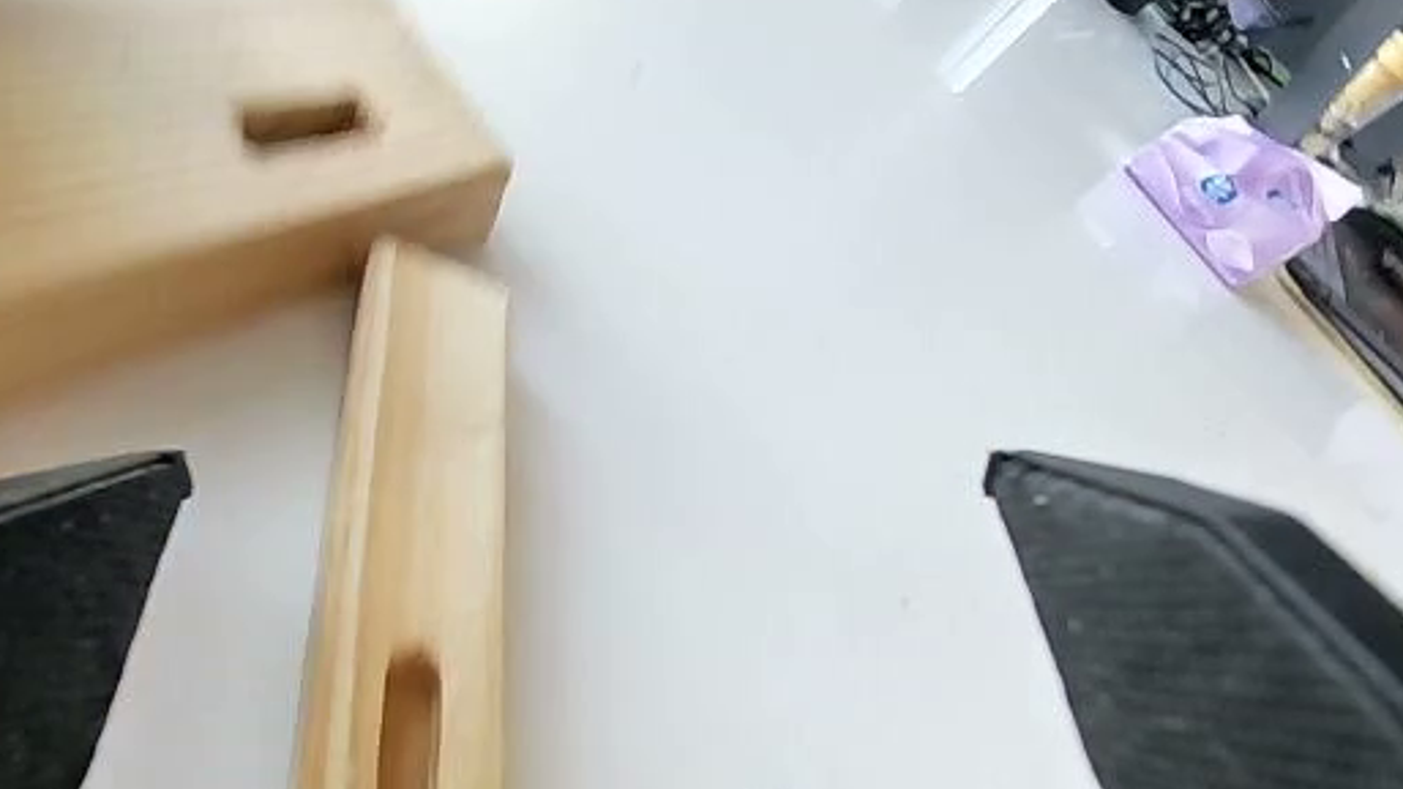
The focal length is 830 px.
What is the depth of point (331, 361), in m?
0.190
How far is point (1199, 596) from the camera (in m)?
0.063
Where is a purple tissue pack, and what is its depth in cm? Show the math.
Position in the image: (1246, 197)
Opposite edges: (1184, 121), (1303, 248)
Span in the image = √((1303 - 1184)² + (248 - 121)²) = 174 px
Actual span ≈ 12.0 cm
Distance from the camera = focal length · actual span / span in the image = 830 · 12.0 / 174 = 57.2 cm
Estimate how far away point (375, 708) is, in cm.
13.7
